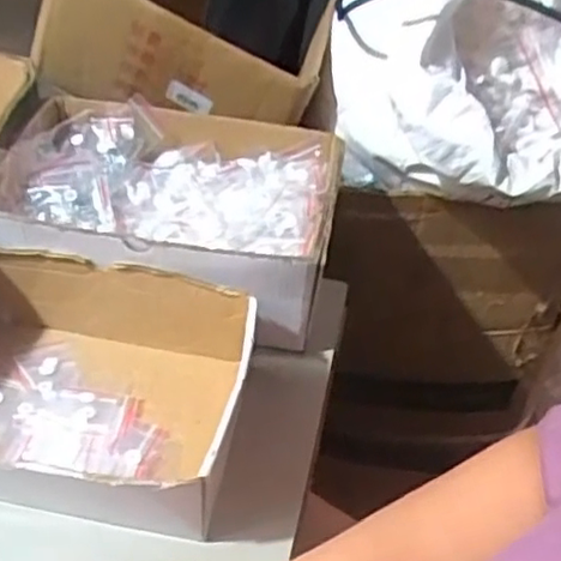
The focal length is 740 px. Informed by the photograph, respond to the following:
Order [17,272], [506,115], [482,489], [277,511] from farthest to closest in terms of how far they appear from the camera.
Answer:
[506,115] → [17,272] → [277,511] → [482,489]

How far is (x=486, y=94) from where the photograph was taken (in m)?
0.630

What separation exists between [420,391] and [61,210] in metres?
0.438

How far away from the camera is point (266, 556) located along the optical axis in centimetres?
44.1

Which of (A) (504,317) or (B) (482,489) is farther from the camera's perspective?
(A) (504,317)

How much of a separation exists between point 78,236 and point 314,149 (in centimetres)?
21.9

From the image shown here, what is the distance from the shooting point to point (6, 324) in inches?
21.90

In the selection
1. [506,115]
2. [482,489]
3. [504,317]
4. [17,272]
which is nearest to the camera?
[482,489]

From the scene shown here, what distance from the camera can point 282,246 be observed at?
0.564 m

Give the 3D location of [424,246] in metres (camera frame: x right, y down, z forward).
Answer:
(0.127, -0.027, 0.688)

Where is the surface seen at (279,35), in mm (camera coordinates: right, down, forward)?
(-3, -249, 826)

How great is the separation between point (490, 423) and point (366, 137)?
1.265 feet

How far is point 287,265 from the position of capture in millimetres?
516

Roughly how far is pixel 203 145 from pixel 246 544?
33.6 centimetres

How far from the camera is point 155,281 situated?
527 mm

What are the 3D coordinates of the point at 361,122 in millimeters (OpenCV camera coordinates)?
(65, -126, 650)

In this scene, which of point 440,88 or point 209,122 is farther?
point 209,122

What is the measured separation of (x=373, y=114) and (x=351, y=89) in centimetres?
4.9

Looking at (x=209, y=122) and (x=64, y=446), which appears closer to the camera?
(x=64, y=446)

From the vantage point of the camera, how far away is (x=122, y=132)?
24.91 inches

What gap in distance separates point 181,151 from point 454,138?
8.45 inches

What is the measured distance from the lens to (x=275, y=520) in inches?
17.96

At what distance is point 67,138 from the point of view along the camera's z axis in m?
0.628
